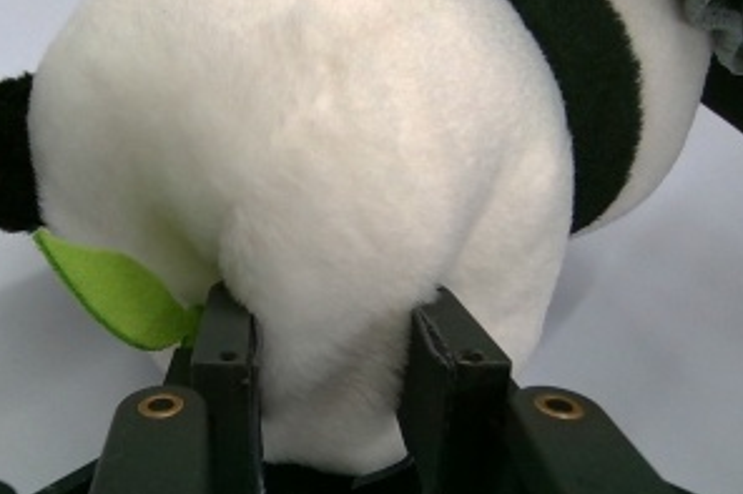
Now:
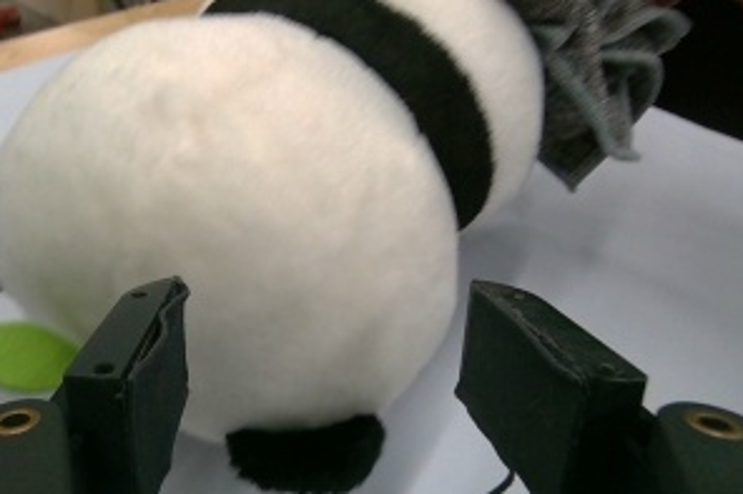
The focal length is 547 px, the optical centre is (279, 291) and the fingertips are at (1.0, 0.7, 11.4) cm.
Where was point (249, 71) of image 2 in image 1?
[404, 2]
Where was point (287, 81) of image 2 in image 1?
[445, 29]
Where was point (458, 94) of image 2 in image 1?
[619, 84]
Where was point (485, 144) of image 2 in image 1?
[628, 153]
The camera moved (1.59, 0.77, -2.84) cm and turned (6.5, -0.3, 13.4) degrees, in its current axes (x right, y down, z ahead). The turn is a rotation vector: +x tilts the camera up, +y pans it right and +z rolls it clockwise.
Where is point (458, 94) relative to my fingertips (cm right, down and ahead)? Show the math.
Match in image 1: (619, 84)
Lens distortion: small
Without the rotation = (619, 84) rotated by (-6.5, 0.3, -13.4) degrees = (560, 82)
Shift in x = 560 - 458 = 102 px
Pixels from centre = 560 - 279 = 281 px
Depth = (focal length · move right - pixels from centre · move ahead) / shift = (547 · 1.59 - 281 · (-2.84)) / 102 = (869.73 - (-798.04)) / 102 = 1667.77 / 102 = 16.4 cm
Right of the camera = (x - centre x) · depth / focal length = (458 - 279) · 16.4 / 547 = 5.4 cm
Down from the camera = (y - centre y) · depth / focal length = (94 - 291) · 16.4 / 547 = -5.9 cm
Offset = (right, down, depth) - fingertips = (5.4, -5.9, 16.4) - (1.0, 0.7, 11.4) = (4.4, -6.6, 5.0) cm
Between the fingers? no
